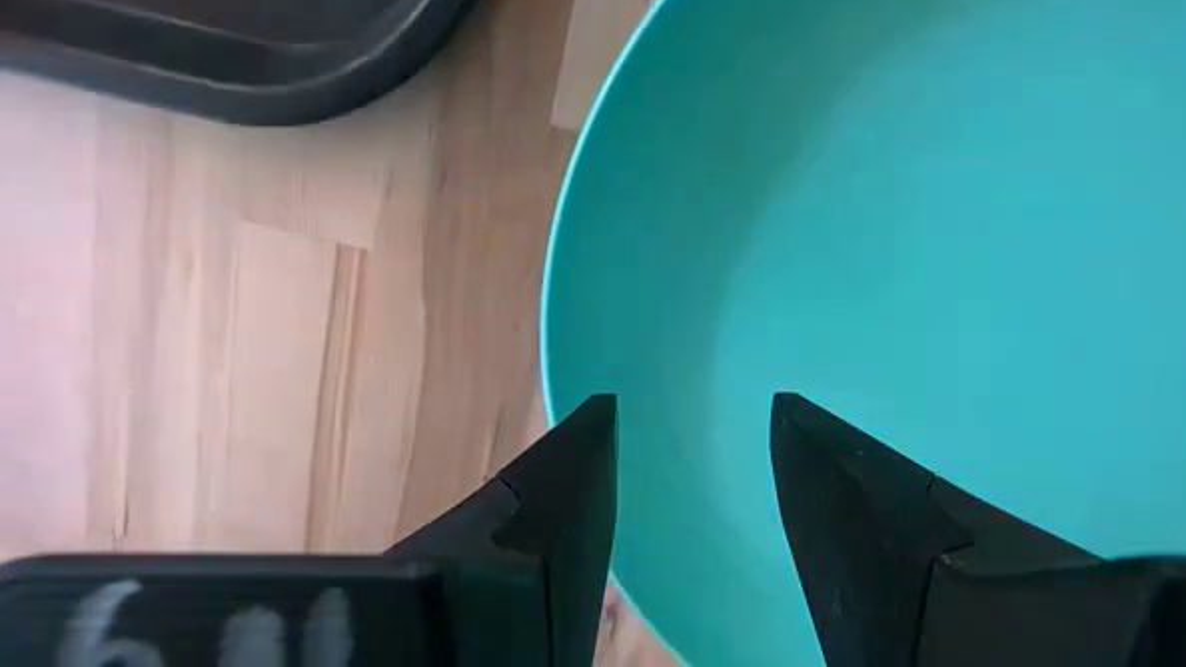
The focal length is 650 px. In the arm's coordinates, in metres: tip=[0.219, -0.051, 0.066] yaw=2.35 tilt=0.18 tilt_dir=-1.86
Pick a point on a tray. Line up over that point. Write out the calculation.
Tray: at (260, 36)
Where the gripper would land: (704, 324)
Error right in the picture ≈ -0.129 m
Error up in the picture ≈ 0.083 m
Picture right, in the arm's axes = (cos(yaw), sin(yaw)) = (cos(2.35), sin(2.35)) = (-0.703, 0.711)
Picture up, in the arm's axes = (-sin(yaw), cos(yaw)) = (-0.711, -0.703)
Move = error right × picture right + error up × picture up = -0.129 × (-0.703, 0.711) + 0.083 × (-0.711, -0.703) = (0.032, -0.150) m
Goal = tip + move = (0.219, -0.051) + (0.032, -0.150) = (0.251, -0.201) m
Length of the move = √(0.032² + (-0.150)²) = 0.153 m
Lined up before moving (within 0.02 m)? 0.153 ≥ 0.02, so no
